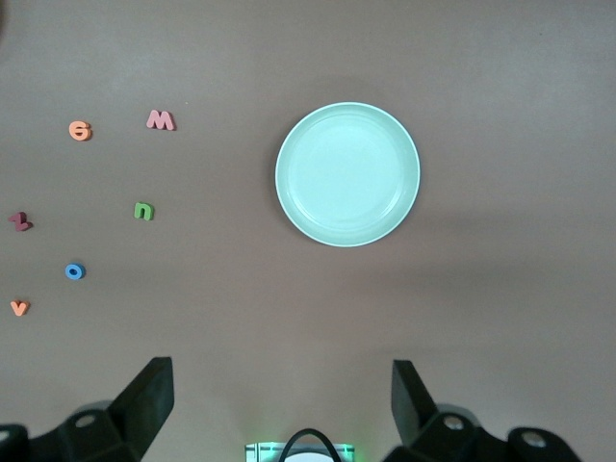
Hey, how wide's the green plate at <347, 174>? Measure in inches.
around 7.8 inches

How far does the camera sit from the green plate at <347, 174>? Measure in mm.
around 530 millimeters

